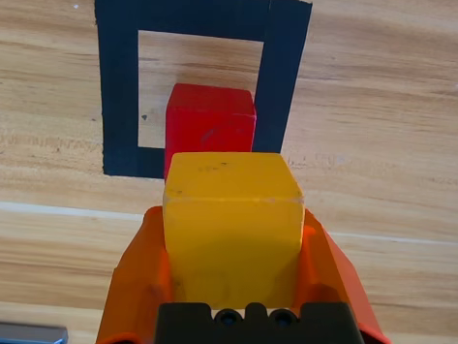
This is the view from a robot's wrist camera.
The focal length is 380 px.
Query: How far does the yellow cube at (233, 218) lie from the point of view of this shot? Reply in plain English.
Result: Maybe 0.113 m.
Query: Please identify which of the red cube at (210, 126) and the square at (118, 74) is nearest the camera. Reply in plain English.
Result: The red cube is in front.
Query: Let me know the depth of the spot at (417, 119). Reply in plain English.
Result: Maybe 0.216 m.
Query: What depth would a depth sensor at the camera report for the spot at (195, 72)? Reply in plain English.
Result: The depth is 0.200 m.
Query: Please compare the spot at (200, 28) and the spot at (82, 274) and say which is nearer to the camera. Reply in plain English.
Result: That's the spot at (200, 28).
